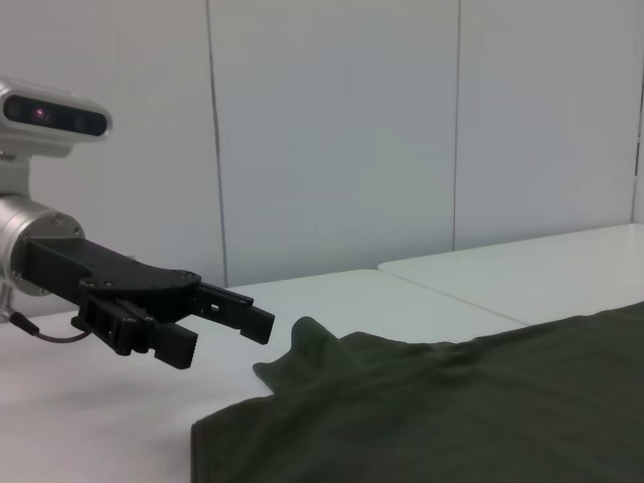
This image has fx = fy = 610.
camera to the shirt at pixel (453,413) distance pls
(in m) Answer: 0.44 m
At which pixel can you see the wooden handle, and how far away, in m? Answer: No wooden handle in view, so I can't say.
